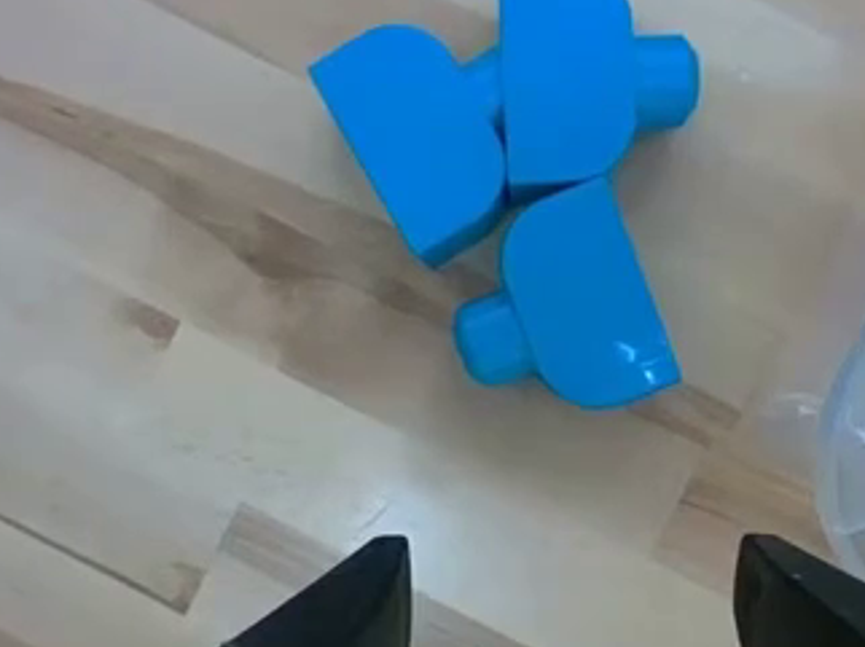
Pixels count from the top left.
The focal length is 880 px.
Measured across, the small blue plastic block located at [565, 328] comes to fifty-seven millimetres.
